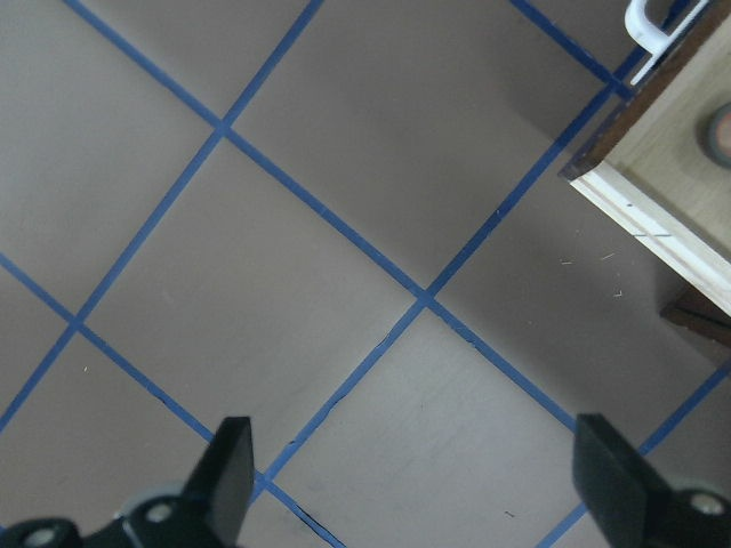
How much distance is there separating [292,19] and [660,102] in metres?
0.313

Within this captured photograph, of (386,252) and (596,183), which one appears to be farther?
(386,252)

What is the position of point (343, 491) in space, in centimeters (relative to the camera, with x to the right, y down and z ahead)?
(-2.5, 20.3, 49.0)

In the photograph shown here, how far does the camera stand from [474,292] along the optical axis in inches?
18.29

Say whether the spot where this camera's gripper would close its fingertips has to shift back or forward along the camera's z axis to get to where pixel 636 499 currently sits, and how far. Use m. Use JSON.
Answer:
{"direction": "back", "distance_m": 0.048}

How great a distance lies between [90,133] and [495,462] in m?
0.477

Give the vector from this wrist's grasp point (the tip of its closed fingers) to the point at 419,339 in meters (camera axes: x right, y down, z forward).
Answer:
(0.032, 0.001, 0.312)

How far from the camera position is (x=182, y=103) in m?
0.475

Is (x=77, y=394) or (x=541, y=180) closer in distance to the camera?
(x=541, y=180)

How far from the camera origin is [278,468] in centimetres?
49.3

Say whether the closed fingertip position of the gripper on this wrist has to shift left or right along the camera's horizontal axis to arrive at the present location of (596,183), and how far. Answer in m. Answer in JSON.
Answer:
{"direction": "right", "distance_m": 0.120}

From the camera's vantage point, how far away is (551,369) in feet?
1.523

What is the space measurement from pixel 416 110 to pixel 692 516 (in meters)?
0.406

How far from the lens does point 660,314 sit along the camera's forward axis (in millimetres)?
452

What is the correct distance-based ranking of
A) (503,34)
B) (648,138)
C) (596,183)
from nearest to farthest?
(596,183) → (648,138) → (503,34)

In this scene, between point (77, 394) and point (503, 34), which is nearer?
point (503, 34)

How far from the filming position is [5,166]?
496 millimetres

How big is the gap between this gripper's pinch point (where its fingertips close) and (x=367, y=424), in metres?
0.332

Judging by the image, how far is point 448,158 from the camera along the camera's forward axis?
45.8cm

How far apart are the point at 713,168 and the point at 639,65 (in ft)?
0.509

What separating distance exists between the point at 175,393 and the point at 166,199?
0.596 ft

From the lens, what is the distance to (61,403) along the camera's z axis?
1.681 ft

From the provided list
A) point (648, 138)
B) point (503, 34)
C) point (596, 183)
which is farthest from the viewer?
point (503, 34)

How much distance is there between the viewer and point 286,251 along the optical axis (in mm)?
476

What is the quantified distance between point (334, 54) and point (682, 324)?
1.216 ft

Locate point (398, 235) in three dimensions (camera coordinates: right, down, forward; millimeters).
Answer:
(24, -33, 466)

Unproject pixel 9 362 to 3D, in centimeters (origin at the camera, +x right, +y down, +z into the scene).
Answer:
(-35.4, 8.8, 51.6)
